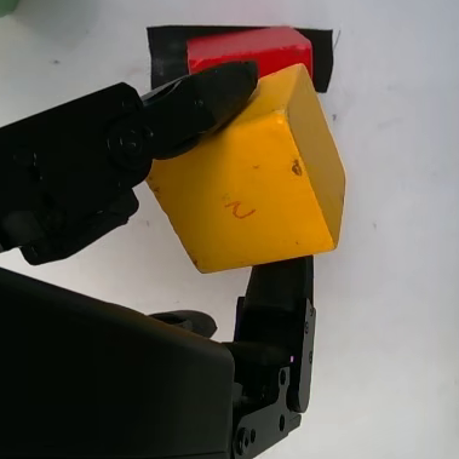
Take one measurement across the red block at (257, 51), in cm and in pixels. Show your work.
Real size ~ 5.0 cm
Endpoints: (188, 51), (311, 51)
Size in the image = 311 - 188 = 123 px
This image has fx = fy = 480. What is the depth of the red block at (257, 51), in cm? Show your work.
Distance from the camera = focal length * real size / size in the image = 480 * 5.0 / 123 = 19.5 cm
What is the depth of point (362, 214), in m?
0.273
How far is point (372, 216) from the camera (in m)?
0.273
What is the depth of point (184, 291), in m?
0.300
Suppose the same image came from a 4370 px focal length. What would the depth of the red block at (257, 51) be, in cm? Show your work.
Distance from the camera = focal length * real size / size in the image = 4370 * 5.0 / 123 = 177.6 cm
